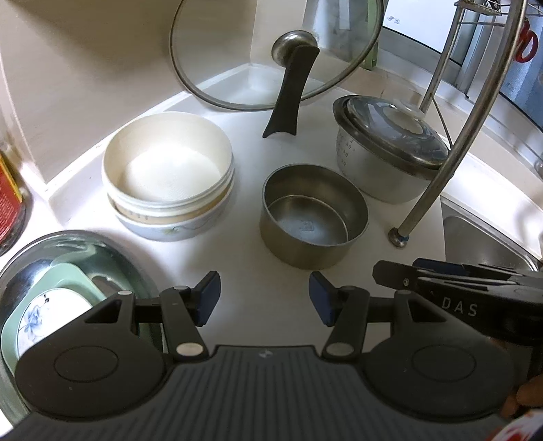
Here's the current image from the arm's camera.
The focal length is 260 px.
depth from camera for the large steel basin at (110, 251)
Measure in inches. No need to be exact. About 7 inches.
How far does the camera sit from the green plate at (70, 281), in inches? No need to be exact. About 7 inches.
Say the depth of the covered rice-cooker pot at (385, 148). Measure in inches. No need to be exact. About 10 inches.
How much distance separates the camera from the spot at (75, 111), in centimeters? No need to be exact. About 19 centimeters.
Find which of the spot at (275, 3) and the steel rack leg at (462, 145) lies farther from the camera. The spot at (275, 3).
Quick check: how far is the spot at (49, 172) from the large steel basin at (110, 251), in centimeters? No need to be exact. About 12 centimeters.
